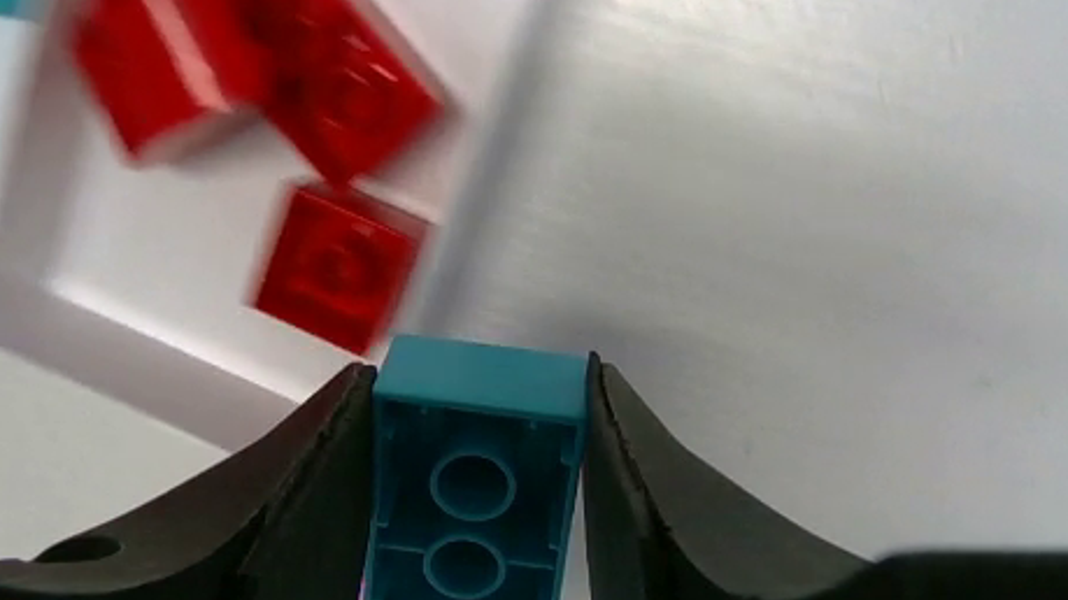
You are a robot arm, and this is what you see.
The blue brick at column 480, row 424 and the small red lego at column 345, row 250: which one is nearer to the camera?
blue brick

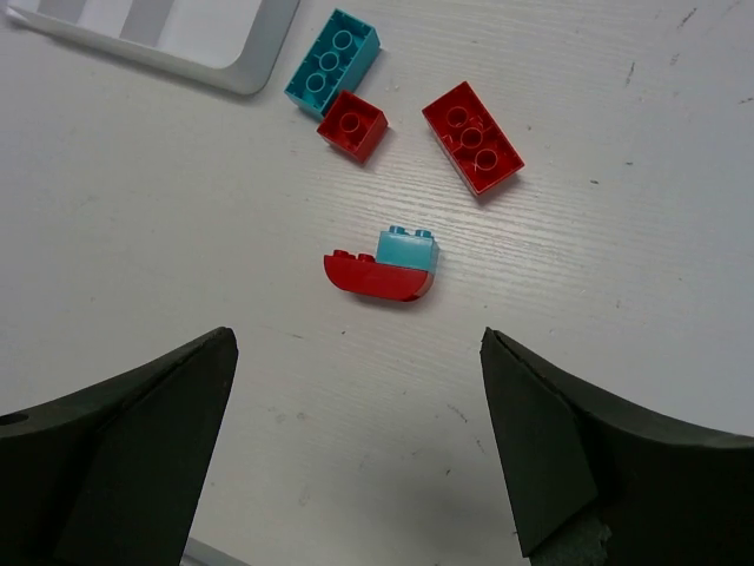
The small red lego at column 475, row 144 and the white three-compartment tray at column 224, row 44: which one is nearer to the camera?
small red lego

